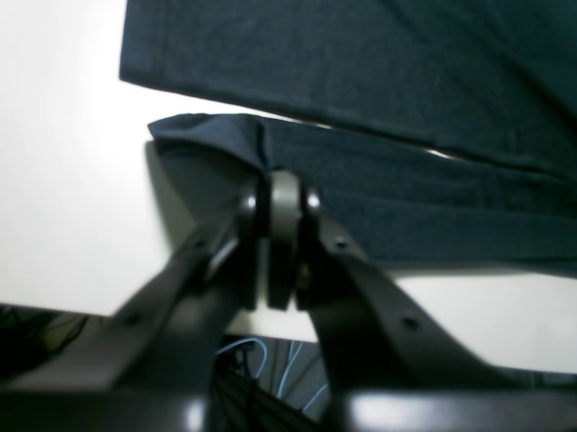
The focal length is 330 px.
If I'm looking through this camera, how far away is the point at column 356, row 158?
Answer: around 19.7 centimetres
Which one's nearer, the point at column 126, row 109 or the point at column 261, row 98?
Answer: the point at column 126, row 109
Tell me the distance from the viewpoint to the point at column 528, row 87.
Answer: around 29.1 centimetres
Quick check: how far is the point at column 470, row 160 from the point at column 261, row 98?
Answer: around 15.7 centimetres
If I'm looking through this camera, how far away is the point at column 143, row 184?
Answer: around 14.9 centimetres
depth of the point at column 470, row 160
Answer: around 23.9 centimetres
